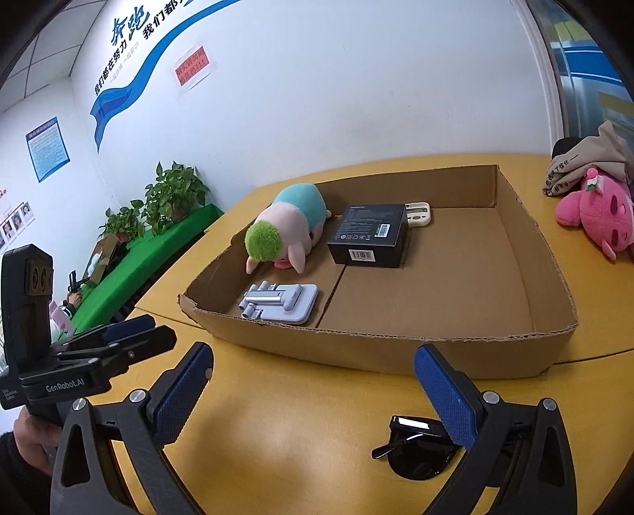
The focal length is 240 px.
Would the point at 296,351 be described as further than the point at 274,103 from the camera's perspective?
No

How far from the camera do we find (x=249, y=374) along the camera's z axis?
266 millimetres

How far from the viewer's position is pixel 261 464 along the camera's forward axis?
0.563ft

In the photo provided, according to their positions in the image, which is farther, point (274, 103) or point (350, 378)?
point (274, 103)

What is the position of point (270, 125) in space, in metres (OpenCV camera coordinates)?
(-0.175, -0.606, 0.855)

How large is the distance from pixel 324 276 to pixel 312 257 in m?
0.061

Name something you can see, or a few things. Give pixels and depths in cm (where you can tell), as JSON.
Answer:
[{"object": "pink plush", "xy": [598, 214]}, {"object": "grey phone stand", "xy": [281, 303], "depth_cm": 30.5}, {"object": "black carton", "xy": [371, 234], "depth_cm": 32.0}, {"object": "shallow cardboard box", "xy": [357, 351], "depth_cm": 18.5}]

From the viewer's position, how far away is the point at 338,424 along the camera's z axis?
18.8 centimetres

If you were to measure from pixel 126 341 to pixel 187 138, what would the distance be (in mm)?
1295

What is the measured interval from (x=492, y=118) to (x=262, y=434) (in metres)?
0.995

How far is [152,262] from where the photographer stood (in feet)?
3.102

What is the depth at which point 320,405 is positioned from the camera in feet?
0.688

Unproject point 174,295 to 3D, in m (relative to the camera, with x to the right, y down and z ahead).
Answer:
(-0.324, 0.051, 0.499)

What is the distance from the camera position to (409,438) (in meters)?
0.137

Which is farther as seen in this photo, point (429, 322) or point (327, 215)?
point (327, 215)

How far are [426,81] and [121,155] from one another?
200.3 centimetres

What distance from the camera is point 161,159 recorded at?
3.829 feet

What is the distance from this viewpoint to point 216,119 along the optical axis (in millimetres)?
899
